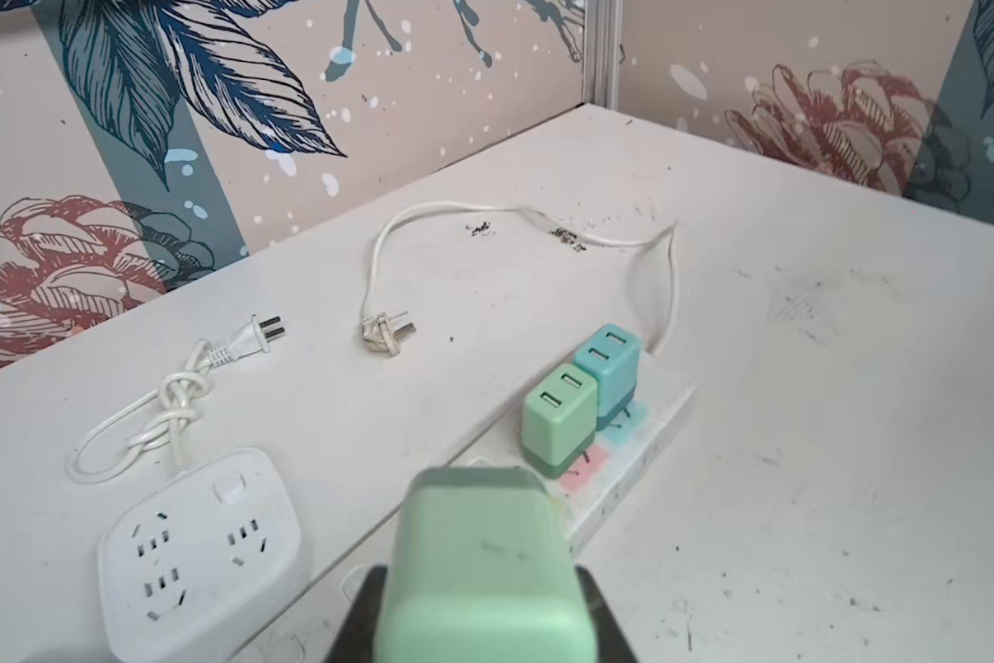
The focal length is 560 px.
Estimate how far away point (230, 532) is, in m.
0.304
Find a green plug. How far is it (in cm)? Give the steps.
Pixel: (483, 646)
Edges: (377, 625), (593, 625)
Size in the image = 593 - 377 = 216 px
Physical size ~ 2.5 cm
Depth = focal length * physical size / size in the image = 560 * 2.5 / 216 = 6.5 cm
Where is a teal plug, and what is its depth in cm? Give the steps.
Pixel: (609, 355)
Edges: (599, 330), (625, 406)
Size in the image = sqrt((625 - 599)**2 + (406 - 330)**2) = 80 px
Physical size ~ 4.7 cm
Depth = focal length * physical size / size in the image = 560 * 4.7 / 80 = 32.9 cm
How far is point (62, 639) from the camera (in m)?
0.297
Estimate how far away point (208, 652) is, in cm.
27.5
